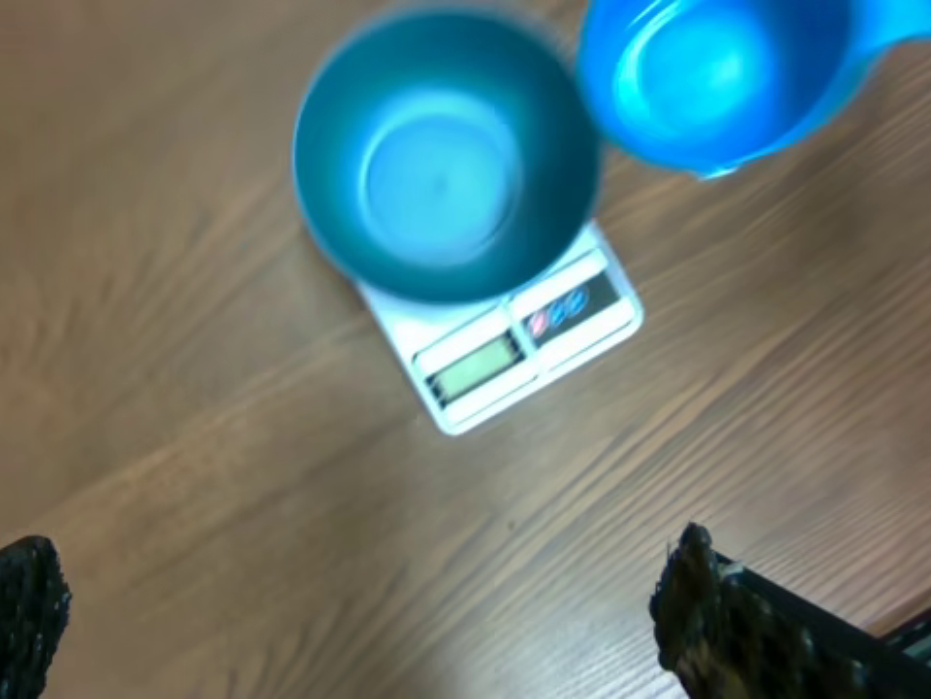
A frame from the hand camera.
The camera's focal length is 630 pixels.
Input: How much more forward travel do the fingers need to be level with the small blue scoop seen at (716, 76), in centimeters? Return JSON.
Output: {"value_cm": 18}
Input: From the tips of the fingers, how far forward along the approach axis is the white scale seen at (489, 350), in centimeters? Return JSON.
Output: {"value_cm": 30}
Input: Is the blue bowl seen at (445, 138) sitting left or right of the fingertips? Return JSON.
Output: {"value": "right"}
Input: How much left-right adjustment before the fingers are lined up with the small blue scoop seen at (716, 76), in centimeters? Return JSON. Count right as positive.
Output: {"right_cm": 13}
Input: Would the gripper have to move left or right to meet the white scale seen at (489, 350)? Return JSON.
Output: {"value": "right"}
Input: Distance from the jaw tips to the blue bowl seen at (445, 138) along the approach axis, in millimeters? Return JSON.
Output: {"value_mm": 347}
